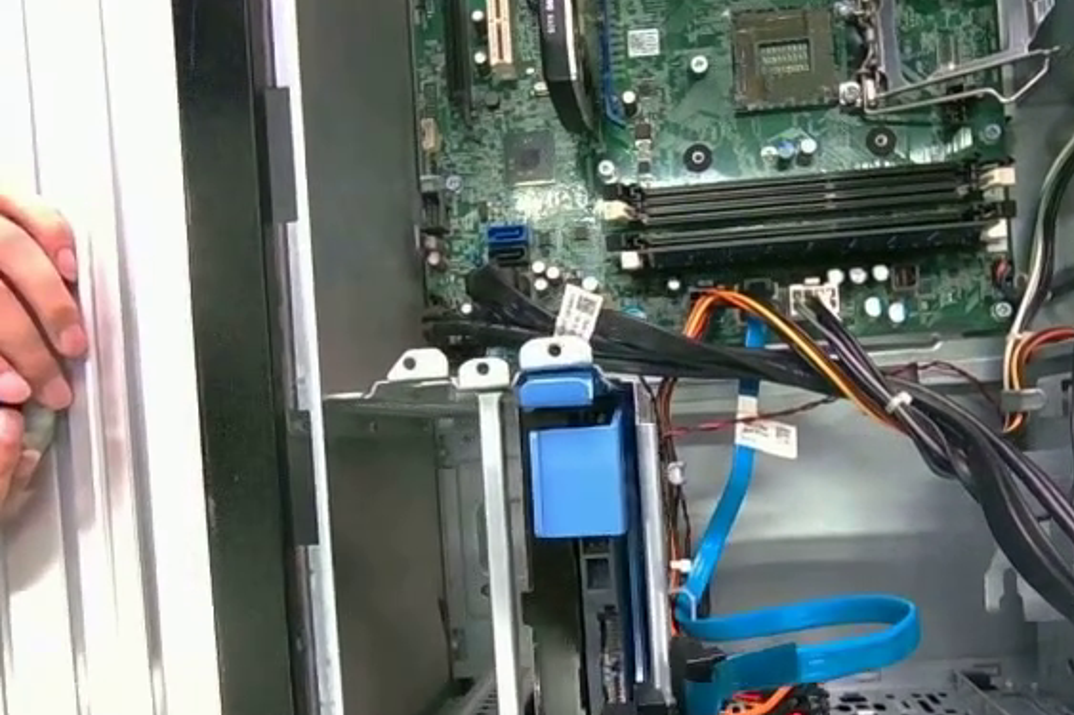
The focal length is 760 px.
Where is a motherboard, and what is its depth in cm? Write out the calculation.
Location: (645, 143)
Edge pixels: (420, 159), (1006, 159)
Apparent size = 1006 - 420 = 586 px
Actual size ≈ 24.4 cm
Distance from the camera = focal length · actual size / apparent size = 760 · 24.4 / 586 = 31.6 cm
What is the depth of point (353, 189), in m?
0.247
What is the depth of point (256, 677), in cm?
17.5
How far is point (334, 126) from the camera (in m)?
0.236
